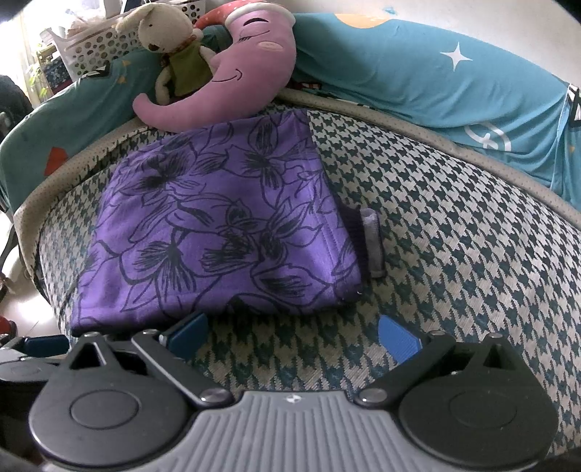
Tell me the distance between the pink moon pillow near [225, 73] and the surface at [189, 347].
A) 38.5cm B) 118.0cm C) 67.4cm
A) 38.5cm

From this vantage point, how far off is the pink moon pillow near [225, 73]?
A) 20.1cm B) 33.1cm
B) 33.1cm

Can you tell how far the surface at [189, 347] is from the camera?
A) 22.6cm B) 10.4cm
B) 10.4cm

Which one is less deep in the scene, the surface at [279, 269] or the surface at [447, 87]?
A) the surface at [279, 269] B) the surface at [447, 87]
A) the surface at [279, 269]

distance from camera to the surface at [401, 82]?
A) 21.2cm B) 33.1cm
B) 33.1cm

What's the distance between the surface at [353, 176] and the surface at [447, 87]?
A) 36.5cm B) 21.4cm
B) 21.4cm

